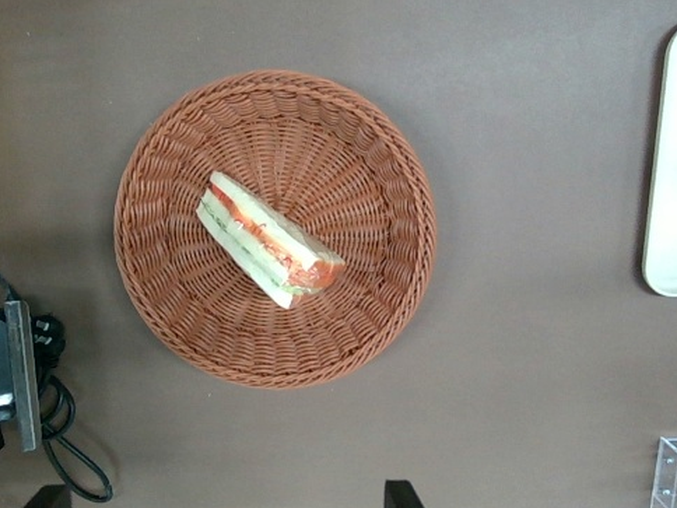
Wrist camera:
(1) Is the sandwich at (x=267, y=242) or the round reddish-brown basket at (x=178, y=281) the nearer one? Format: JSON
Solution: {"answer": "sandwich"}
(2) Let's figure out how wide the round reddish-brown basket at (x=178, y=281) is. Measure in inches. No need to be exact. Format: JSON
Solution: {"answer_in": 12}
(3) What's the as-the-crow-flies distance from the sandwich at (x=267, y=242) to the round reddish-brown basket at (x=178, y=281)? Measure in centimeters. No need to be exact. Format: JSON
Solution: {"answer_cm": 15}
